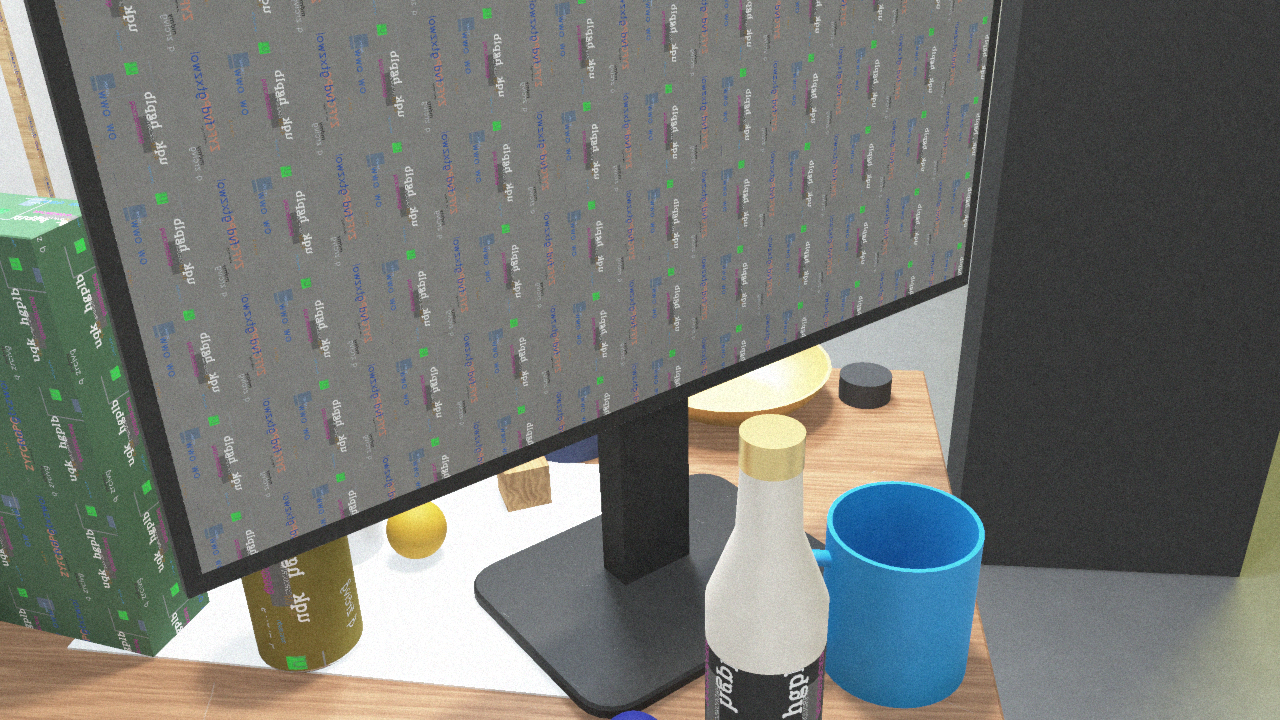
farther target (the block at (526, 485), the monitor at (501, 261)):
block
straight-line distance the mug at (897, 610) to the block at (526, 485) (cm):
31.6
the cap at (865, 385) camera distance (cm):
96.5
the mug at (897, 610) z distance from camera (cm):
63.0
the monitor at (501, 261) distance from the cap at (865, 385) (cm):
47.0
proximity winner the spot at (677, 658) vs the spot at (891, 384):
spot at (677, 658)
